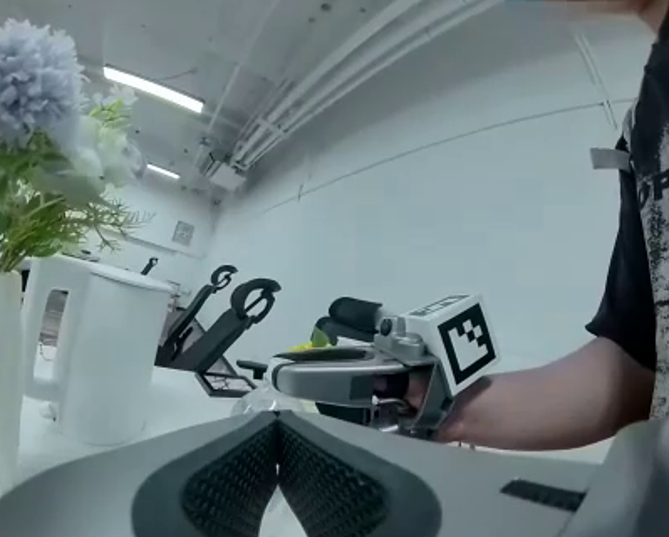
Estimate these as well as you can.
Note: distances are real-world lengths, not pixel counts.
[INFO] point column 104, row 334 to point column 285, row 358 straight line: 0.2 m
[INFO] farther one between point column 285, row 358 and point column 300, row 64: Point column 300, row 64
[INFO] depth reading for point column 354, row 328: 1.4 m
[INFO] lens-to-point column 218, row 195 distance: 5.7 m
